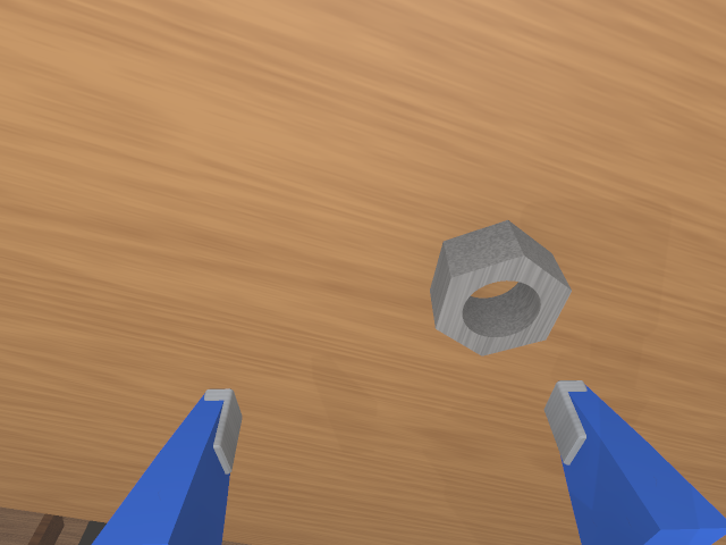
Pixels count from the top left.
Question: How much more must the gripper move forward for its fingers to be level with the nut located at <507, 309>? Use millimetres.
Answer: 38 mm.

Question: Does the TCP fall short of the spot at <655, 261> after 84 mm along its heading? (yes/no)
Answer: No.

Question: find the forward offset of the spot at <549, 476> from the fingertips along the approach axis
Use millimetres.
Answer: 37 mm.

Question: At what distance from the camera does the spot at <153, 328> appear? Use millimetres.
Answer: 183 mm.

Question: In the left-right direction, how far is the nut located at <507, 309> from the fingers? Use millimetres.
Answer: 44 mm to the right.

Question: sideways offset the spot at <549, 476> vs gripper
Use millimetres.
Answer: 95 mm to the right.

